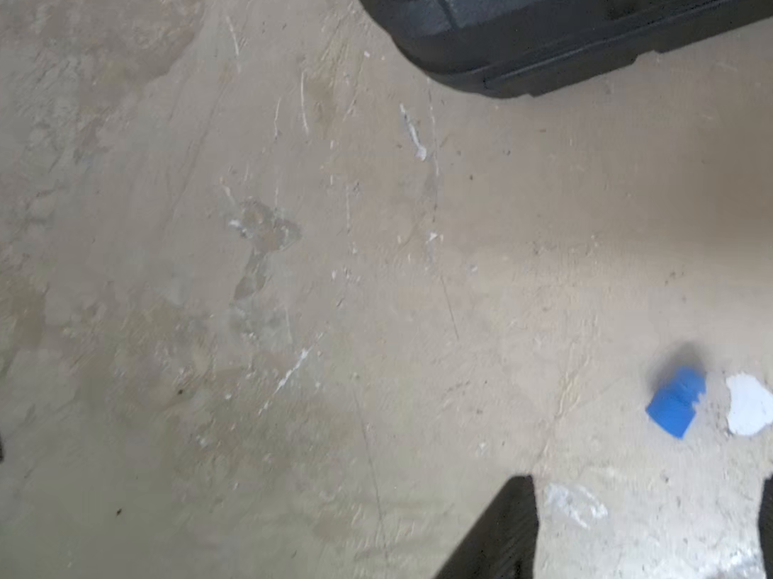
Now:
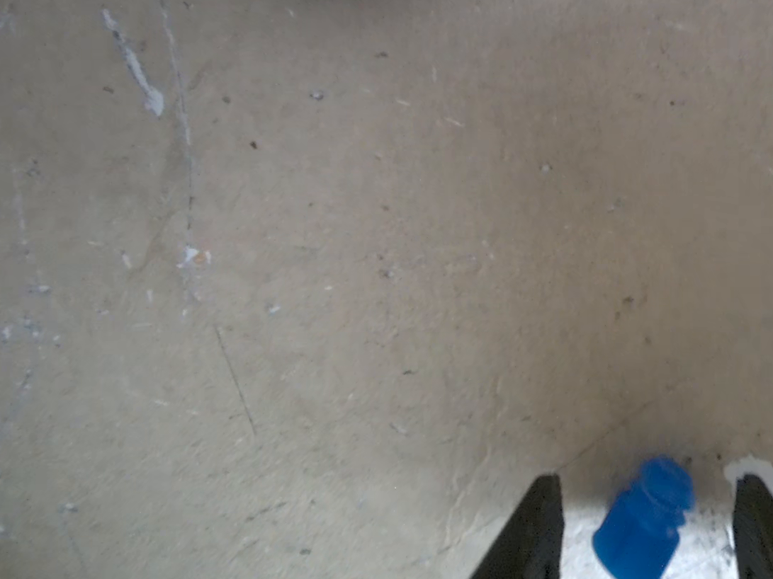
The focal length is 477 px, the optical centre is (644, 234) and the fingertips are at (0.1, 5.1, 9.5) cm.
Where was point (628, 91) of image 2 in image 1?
[677, 153]
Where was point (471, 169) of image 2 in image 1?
[588, 195]
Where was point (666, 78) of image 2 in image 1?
[699, 146]
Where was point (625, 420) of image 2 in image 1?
[668, 345]
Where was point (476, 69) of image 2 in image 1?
[594, 139]
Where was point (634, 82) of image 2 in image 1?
[681, 148]
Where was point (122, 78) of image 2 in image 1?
[406, 140]
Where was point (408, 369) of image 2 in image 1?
[545, 307]
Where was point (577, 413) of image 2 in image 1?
[640, 339]
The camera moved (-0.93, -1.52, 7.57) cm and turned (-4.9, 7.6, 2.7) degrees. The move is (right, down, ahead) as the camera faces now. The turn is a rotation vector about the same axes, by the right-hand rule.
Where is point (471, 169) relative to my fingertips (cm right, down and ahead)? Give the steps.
In image 1: (588, 195)
Lens distortion: small
Without the rotation = (588, 195) rotated by (4.9, -7.6, -2.7) degrees = (519, 156)
Disparity in x = 519 - 471 = 48 px
Pixels from centre = 519 - 644 = -125 px
Depth = (focal length · move right - pixels from centre · move ahead) / disparity = (477 · (-0.93) - (-125) · 7.57) / 48 = (-443.61 - (-946.25)) / 48 = 502.64 / 48 = 10.5 cm
Right of the camera = (x - centre x) · depth / focal length = (471 - 644) · 10.5 / 477 = -3.8 cm
Down from the camera = (y - centre y) · depth / focal length = (169 - 234) · 10.5 / 477 = -1.4 cm
From the fingertips = (right, down, depth) - fingertips = (-3.8, -1.4, 10.5) - (0.1, 5.1, 9.5) = (-3.9, -6.5, 1.0) cm
Between the fingers? no
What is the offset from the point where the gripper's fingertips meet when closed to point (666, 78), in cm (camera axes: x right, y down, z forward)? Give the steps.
In image 1: (699, 146)
Lens distortion: small
Without the rotation = (699, 146) rotated by (4.9, -7.6, -2.7) degrees = (631, 103)
Disparity in x = 631 - 666 = -35 px
Pixels from centre = 631 - 644 = -13 px
Depth = (focal length · move right - pixels from centre · move ahead) / disparity = (477 · (-0.93) - (-13) · 7.57) / (-35) = (-443.61 - (-98.41)) / (-35) = -345.2 / (-35) = 9.9 cm
Right of the camera ≈ 0.5 cm
Down from the camera ≈ -3.0 cm
From the fingertips = (right, down, depth) - fingertips = (0.5, -3.0, 9.9) - (0.1, 5.1, 9.5) = (0.4, -8.1, 0.4) cm
Between the fingers? no
